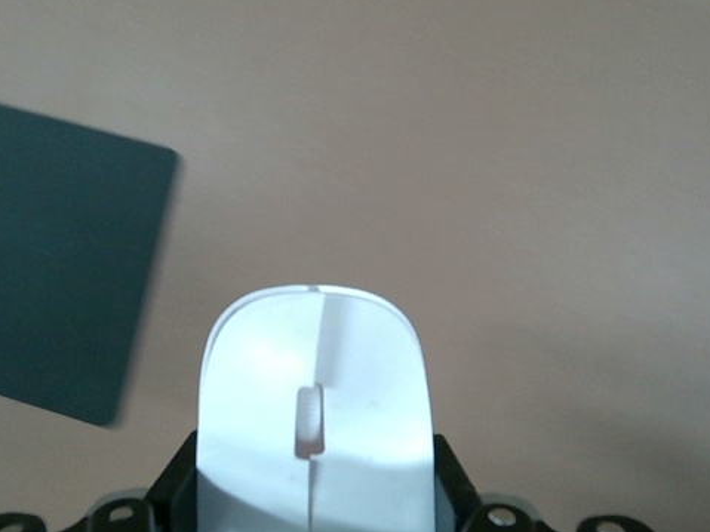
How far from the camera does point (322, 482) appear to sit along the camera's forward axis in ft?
0.415

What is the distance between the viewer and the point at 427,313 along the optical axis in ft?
1.284

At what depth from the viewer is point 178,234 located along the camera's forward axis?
405 millimetres

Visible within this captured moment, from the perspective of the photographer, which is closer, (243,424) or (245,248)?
(243,424)

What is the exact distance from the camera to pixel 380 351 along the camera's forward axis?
129 mm

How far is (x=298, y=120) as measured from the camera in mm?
393

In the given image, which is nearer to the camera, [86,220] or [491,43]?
[491,43]

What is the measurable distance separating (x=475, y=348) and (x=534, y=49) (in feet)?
0.664

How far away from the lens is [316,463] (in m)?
0.126

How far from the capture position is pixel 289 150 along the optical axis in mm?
394

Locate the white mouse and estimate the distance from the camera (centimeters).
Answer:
(316,418), 12.7 centimeters

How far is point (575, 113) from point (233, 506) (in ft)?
1.108

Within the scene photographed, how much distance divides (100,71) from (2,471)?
30.6 centimetres

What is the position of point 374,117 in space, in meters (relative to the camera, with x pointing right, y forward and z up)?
(0.013, 0.387, 0.100)

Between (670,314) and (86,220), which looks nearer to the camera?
(670,314)

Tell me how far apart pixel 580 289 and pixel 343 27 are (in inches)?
9.33

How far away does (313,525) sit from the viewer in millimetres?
126

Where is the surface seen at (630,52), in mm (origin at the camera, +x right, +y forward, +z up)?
(179, 369, 138)
